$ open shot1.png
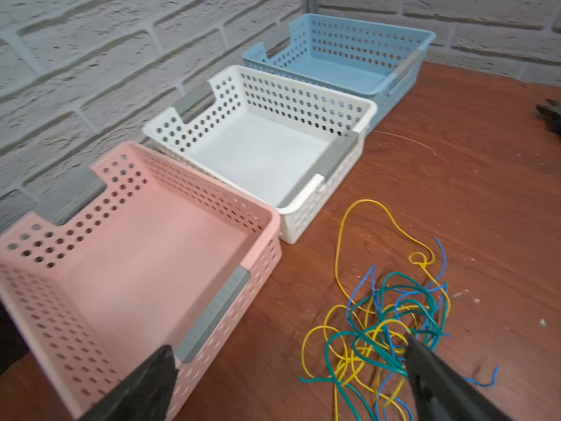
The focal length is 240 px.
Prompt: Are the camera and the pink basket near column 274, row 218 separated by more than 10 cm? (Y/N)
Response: Y

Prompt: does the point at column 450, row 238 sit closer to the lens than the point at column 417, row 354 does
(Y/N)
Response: N

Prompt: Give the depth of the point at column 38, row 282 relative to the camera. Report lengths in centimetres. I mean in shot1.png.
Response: 30.3 cm

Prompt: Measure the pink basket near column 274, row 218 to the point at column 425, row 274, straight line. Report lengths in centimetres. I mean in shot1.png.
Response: 18.5 cm

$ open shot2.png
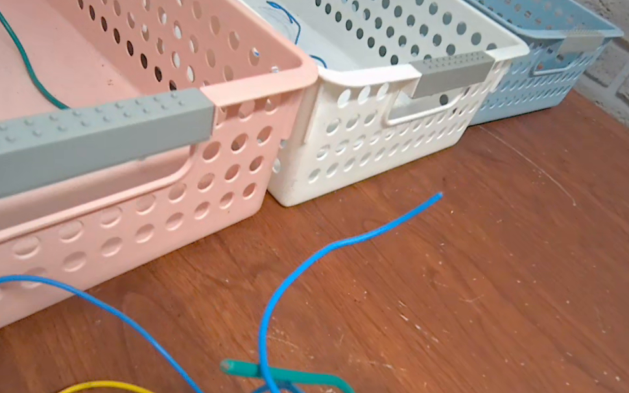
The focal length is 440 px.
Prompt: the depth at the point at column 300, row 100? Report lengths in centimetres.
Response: 20.5 cm

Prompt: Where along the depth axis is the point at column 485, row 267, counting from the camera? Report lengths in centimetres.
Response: 27.2 cm

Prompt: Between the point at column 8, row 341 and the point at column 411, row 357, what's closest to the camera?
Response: the point at column 8, row 341

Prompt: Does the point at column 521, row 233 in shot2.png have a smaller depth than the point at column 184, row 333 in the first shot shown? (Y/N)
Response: N

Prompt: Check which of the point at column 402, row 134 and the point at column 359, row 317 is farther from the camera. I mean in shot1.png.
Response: the point at column 402, row 134

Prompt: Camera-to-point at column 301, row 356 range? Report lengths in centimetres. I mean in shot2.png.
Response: 18.8 cm

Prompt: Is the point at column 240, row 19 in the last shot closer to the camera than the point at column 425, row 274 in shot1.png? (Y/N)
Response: Y

